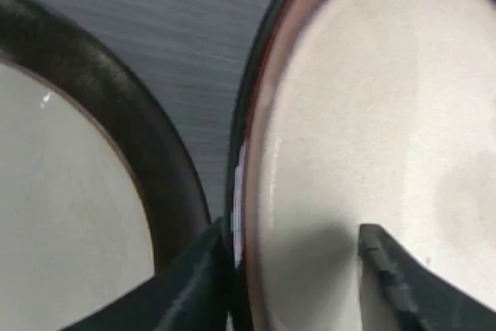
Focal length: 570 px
Measured along the approach axis, the fingertips are short of the maroon-rimmed plate at <412, 77> by 5.5 cm.
Measured left/right from the fingertips, the maroon-rimmed plate at <412, 77> sits 3.6 cm to the right.
